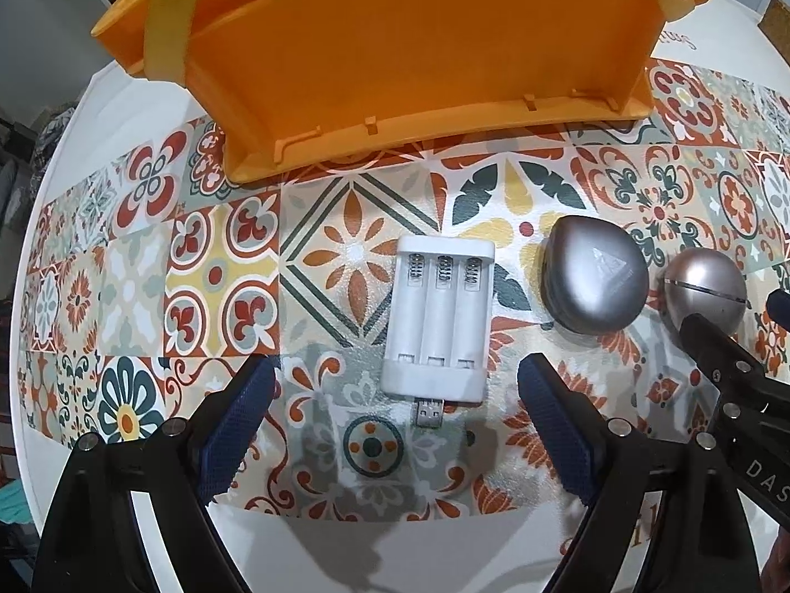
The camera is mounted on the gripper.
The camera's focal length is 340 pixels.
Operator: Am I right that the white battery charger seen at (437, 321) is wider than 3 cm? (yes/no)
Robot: Yes
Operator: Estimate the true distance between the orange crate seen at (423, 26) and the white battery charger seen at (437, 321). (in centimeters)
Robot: Approximately 13.4 cm
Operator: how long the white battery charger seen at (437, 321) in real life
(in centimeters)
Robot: Approximately 9.0 cm
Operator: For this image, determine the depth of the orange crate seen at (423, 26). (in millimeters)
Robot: Approximately 120 mm
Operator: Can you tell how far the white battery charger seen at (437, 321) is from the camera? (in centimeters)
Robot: Approximately 15.8 cm
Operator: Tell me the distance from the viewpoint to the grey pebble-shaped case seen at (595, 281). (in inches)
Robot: Approximately 5.2 in
